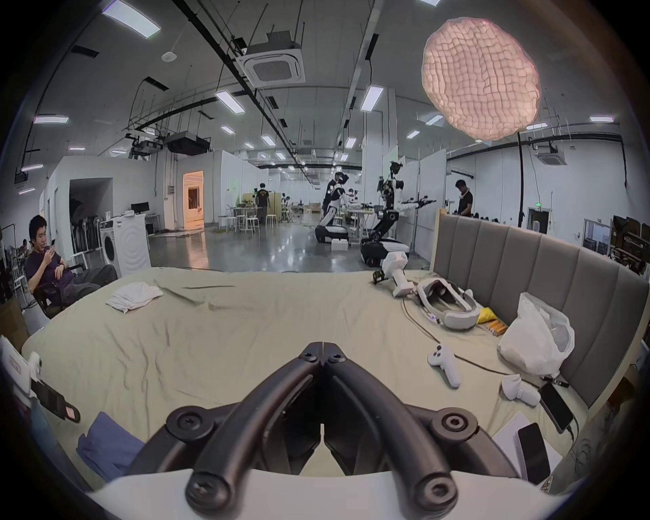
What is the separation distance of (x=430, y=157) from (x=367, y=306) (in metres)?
2.977

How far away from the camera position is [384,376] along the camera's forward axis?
373mm

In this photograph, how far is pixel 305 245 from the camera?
12.725 feet

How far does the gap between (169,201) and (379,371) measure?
26.936 ft

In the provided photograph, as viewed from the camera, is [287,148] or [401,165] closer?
[401,165]

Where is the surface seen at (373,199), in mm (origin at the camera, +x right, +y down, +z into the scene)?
(1480, -1853, 5553)

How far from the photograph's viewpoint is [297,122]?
233.72 inches

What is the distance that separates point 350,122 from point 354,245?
4870mm

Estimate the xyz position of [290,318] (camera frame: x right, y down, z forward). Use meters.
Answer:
(-0.113, 0.188, 0.599)

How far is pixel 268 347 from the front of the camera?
1.496ft

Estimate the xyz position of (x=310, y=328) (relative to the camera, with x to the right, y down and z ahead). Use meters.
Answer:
(-0.043, 0.205, 0.553)

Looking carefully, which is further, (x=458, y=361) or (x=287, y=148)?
(x=287, y=148)

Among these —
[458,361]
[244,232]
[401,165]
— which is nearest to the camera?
[458,361]

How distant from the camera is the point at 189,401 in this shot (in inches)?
9.90

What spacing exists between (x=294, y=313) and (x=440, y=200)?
2.618m

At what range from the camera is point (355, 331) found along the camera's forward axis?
0.539 metres

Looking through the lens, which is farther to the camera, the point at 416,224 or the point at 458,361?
the point at 416,224

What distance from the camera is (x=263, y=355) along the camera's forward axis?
42.6 cm

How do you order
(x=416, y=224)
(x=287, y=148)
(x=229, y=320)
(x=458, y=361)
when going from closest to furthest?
(x=458, y=361), (x=229, y=320), (x=416, y=224), (x=287, y=148)

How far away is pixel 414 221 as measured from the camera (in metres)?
3.332

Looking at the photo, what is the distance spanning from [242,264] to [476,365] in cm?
280.8

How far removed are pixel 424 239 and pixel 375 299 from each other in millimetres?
2706

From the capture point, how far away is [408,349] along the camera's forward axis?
454 millimetres
